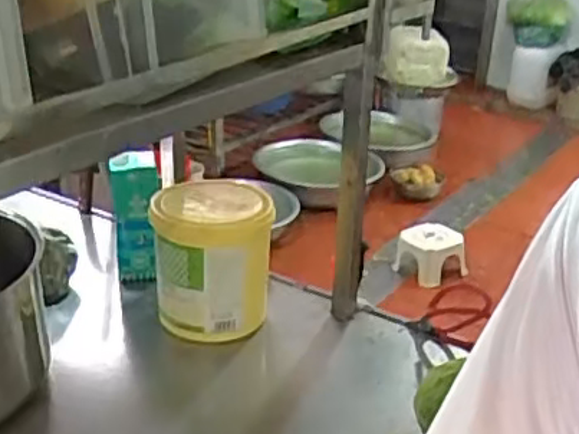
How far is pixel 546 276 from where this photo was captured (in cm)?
28.4

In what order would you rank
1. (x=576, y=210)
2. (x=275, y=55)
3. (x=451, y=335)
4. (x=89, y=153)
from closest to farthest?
(x=576, y=210)
(x=89, y=153)
(x=275, y=55)
(x=451, y=335)

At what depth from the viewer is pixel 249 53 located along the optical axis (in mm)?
932

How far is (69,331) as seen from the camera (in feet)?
4.271

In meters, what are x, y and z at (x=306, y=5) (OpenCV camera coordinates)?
(0.026, -0.307, 1.196)

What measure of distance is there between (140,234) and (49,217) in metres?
0.184

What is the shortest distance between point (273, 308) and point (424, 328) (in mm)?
253

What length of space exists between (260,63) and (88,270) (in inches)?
26.07

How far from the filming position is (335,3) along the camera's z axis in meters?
1.267

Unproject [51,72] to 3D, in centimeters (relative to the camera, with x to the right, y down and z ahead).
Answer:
(-26.0, -15.7, 90.9)

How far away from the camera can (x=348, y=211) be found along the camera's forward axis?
1285mm

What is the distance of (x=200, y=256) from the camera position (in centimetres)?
120.7

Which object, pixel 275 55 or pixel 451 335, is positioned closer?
pixel 275 55

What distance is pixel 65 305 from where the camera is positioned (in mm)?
1351

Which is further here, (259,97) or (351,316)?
(351,316)

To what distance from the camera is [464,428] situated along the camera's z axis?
0.996 ft

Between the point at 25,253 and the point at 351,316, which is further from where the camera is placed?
the point at 351,316

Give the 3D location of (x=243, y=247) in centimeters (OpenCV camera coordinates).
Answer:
(-6.8, 4.6, 121.1)

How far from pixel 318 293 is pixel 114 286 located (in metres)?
0.361

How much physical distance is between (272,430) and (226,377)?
0.424 ft

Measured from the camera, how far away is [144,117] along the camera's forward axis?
811 millimetres

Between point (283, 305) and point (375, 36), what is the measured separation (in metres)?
0.463

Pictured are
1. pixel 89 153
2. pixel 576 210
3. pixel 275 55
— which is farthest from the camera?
pixel 275 55
